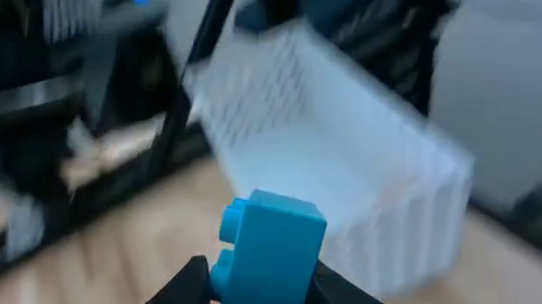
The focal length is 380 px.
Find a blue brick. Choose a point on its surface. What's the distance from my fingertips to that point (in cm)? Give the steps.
Where the fingertips would meet: at (250, 269), depth ~ 11.0 cm
Blue brick: at (269, 264), depth ~ 8.7 cm
Ahead = object depth - fingertip depth = 8.7 - 11.0 = -2.3 cm
Right of the fingertips ~ 0.2 cm
Down from the fingertips ~ -0.5 cm
Total distance = sqrt(ahead**2 + right**2 + down**2) = sqrt((-2.3)**2 + 0.2**2 + (-0.5)**2) = 2.4 cm
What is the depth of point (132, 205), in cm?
50.7
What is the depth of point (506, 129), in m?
0.87
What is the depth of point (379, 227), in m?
0.24
